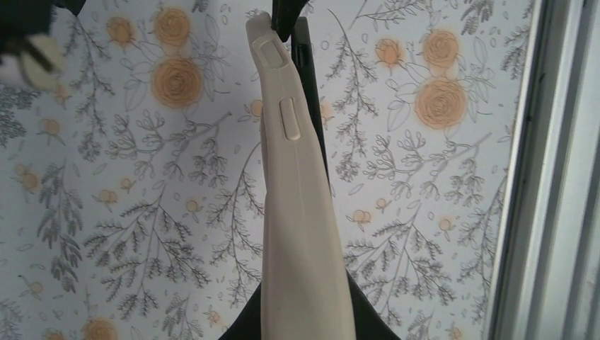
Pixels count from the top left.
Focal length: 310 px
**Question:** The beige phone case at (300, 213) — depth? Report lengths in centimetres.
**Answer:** Roughly 5.9 cm from the viewpoint.

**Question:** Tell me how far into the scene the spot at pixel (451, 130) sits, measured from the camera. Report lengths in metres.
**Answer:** About 0.237 m from the camera.

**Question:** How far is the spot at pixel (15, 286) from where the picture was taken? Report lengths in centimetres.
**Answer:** Estimated at 25.1 cm.

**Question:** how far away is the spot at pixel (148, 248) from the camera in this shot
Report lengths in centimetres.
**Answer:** It's roughly 24.7 cm from the lens.

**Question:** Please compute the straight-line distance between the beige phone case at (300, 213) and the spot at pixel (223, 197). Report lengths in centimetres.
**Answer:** Straight line: 19.4 cm.

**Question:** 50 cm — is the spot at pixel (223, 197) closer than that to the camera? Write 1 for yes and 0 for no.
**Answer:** 1

